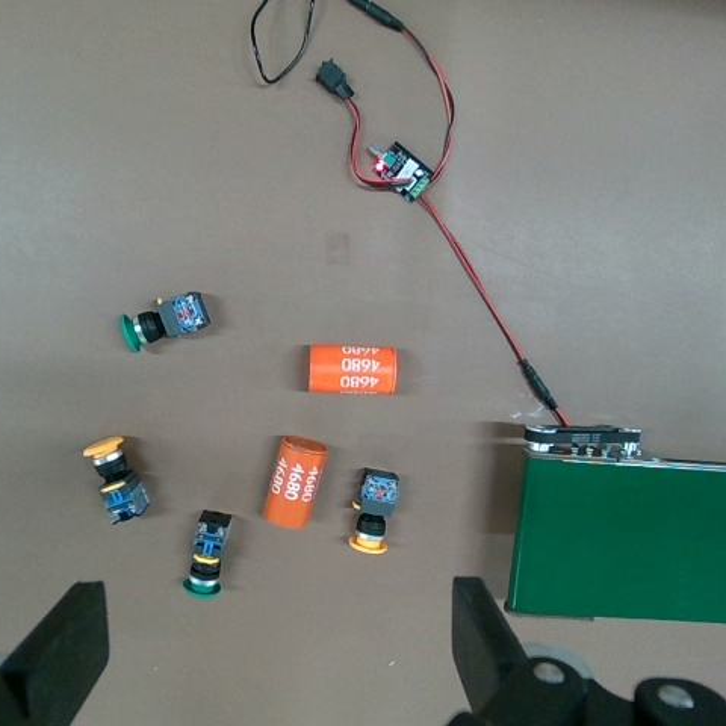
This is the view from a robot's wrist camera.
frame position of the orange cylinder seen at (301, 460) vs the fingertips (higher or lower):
higher
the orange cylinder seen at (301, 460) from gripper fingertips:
38.8 cm
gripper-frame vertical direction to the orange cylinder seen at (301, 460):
down
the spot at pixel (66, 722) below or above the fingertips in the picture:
below
